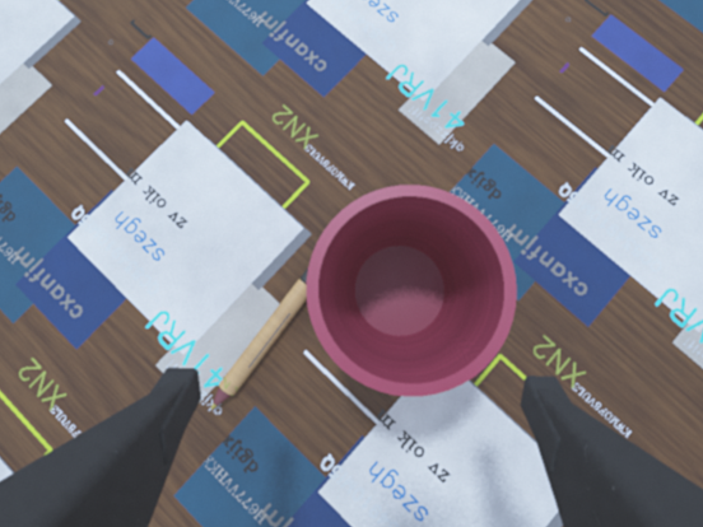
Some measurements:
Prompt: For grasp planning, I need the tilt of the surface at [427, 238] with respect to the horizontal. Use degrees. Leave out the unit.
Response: 79

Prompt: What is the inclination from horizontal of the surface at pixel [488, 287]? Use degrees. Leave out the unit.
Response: 87

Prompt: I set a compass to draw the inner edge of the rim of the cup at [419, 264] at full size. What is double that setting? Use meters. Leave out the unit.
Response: 0.064

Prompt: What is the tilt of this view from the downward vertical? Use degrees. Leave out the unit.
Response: 5

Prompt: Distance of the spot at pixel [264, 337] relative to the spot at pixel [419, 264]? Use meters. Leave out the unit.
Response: 0.087

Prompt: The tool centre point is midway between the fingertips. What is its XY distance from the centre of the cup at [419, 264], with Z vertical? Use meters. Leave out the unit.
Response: 0.032

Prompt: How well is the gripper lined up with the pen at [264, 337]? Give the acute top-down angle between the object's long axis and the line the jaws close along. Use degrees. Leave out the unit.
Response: 55

